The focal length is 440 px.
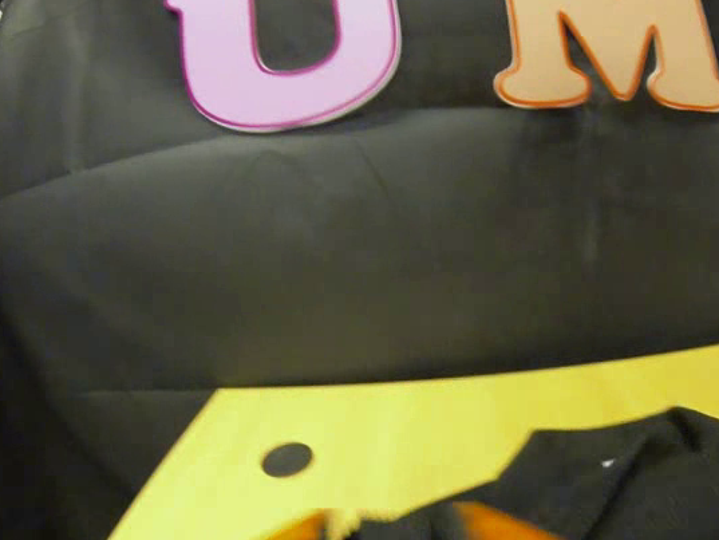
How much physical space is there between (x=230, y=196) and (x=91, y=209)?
20.6cm

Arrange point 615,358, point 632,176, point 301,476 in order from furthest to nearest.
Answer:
point 615,358 > point 632,176 > point 301,476

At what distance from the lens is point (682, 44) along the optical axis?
12.54 inches

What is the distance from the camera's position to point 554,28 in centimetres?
34.9

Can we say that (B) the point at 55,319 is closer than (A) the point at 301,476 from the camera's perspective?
No

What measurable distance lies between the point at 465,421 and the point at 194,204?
0.395 metres

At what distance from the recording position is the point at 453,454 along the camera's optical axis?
33.5 centimetres

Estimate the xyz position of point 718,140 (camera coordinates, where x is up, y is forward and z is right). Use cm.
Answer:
(19.4, 34.8, 42.0)

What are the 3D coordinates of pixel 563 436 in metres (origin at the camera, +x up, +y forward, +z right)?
(-0.155, 0.298, 0.169)

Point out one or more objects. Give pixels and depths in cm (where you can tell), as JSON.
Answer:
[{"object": "black garment", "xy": [710, 492]}, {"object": "yellow table", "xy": [402, 425], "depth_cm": 38.9}]

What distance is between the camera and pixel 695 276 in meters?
0.406

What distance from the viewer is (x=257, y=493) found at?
307mm

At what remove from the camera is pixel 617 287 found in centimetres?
42.8

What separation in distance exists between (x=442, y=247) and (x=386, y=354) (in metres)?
0.154

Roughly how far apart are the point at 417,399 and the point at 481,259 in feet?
0.611

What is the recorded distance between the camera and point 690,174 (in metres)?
0.371

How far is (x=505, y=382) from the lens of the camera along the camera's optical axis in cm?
43.9

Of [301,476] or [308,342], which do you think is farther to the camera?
[308,342]
